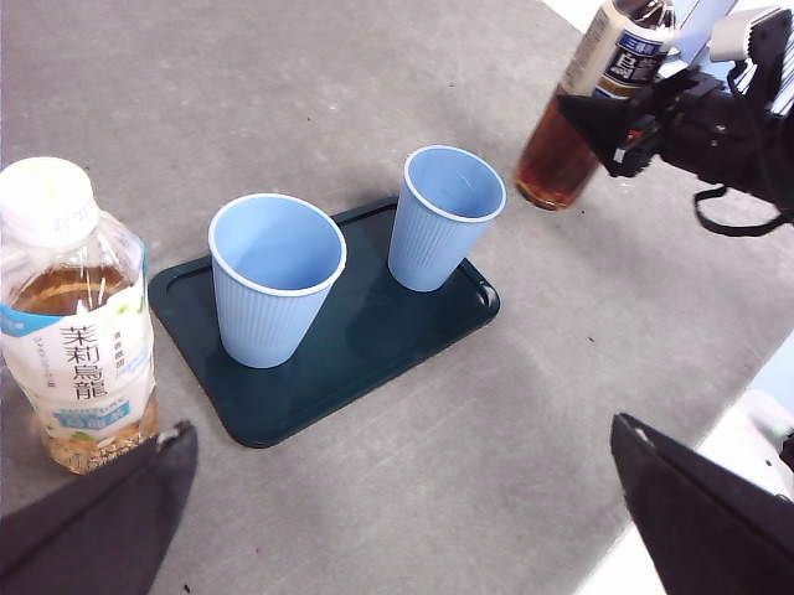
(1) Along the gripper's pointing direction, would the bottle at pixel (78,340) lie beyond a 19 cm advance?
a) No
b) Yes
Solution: a)
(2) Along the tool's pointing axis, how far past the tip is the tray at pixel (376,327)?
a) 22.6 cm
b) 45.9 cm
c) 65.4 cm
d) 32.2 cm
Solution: d)
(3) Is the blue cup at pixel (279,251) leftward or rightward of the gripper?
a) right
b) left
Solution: b)
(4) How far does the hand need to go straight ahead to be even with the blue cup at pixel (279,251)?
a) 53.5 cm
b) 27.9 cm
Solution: b)
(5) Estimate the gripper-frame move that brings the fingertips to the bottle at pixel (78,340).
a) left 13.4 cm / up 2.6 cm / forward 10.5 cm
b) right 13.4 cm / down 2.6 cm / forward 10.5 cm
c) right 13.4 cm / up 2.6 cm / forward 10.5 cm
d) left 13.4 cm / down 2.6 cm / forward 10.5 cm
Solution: d)
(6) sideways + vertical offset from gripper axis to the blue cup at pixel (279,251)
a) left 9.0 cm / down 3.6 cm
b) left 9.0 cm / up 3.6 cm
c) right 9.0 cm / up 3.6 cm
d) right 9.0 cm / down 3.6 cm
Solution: a)
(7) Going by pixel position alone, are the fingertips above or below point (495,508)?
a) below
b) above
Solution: b)
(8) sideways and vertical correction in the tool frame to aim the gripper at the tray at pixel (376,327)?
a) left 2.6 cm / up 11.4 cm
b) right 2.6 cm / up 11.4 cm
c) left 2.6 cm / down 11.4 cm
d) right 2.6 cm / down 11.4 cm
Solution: c)
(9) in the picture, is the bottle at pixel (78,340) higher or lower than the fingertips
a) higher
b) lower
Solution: a)
